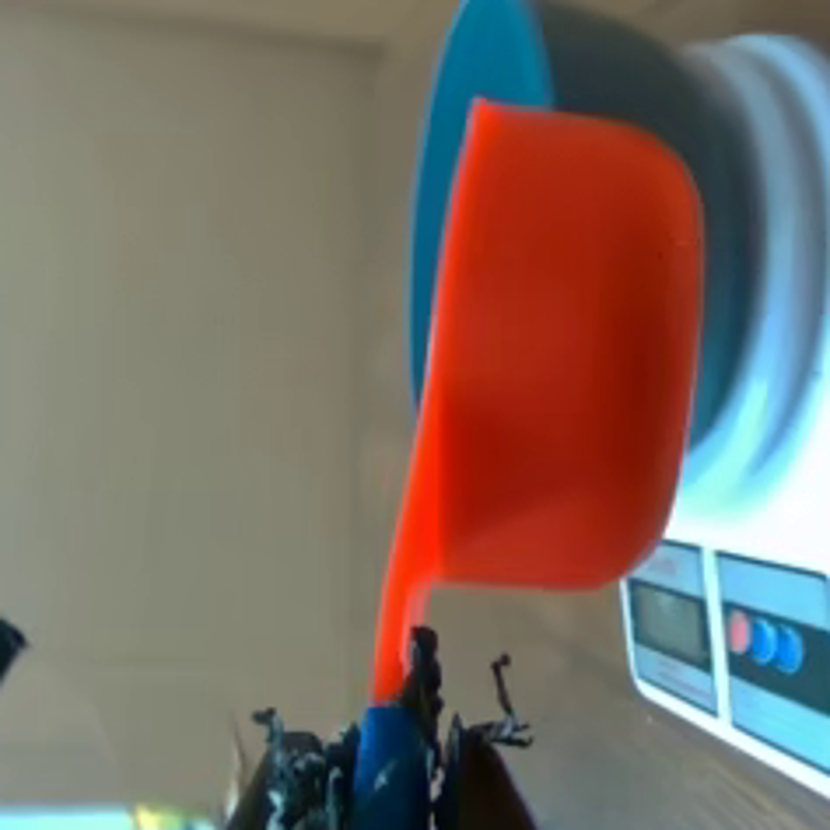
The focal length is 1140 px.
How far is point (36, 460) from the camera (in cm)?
109.5
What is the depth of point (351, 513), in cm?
114.2
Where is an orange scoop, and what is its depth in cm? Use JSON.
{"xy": [558, 379], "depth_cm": 12.1}
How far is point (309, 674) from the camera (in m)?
1.17
